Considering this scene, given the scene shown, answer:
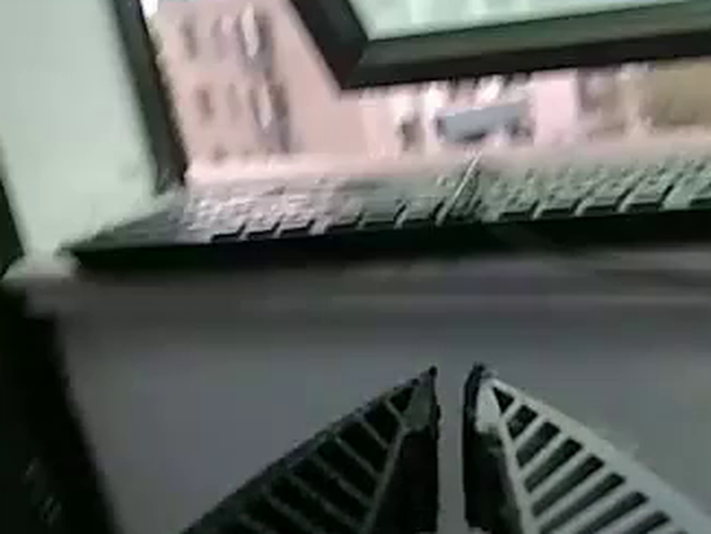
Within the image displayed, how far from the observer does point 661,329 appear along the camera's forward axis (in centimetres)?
44.3

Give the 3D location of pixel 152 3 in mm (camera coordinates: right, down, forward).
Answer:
(-142, -186, 716)

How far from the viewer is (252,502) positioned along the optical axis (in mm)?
106

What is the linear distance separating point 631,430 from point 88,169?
0.406 metres

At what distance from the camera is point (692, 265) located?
42.8 centimetres

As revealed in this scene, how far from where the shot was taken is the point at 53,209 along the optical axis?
25.98 inches

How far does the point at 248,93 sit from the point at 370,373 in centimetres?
28.0

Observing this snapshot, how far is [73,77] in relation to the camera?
68.0 cm

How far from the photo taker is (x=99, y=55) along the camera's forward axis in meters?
0.700

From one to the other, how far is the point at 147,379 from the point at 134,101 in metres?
0.239

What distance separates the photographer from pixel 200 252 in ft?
1.755

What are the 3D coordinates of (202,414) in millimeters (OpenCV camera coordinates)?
(-84, 82, 569)

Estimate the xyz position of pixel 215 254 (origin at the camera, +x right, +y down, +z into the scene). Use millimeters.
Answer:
(-73, -6, 531)

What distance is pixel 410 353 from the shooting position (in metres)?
0.502

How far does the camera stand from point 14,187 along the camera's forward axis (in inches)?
25.16
